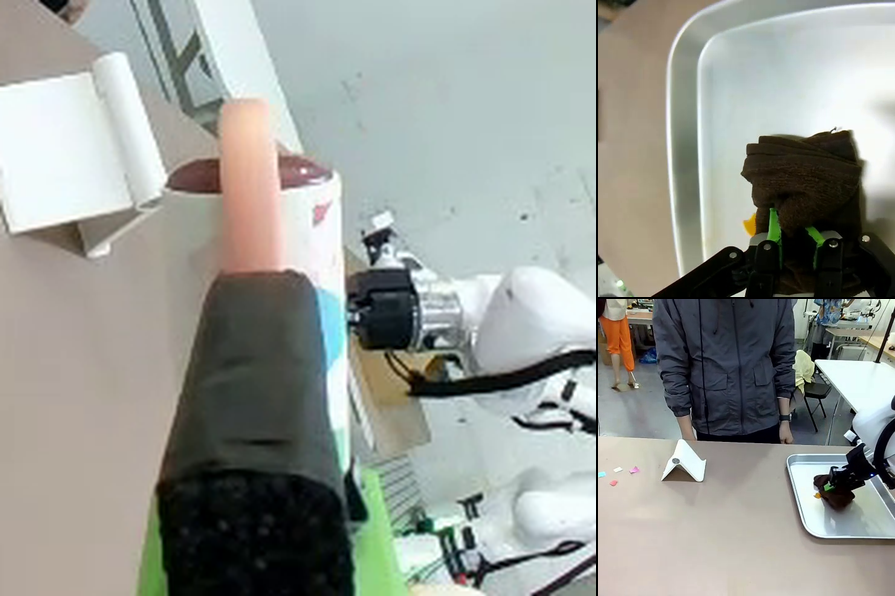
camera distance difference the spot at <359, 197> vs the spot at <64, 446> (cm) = 393
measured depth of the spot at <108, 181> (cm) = 67
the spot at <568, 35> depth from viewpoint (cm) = 432
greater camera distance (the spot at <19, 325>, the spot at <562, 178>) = spot at <562, 178>
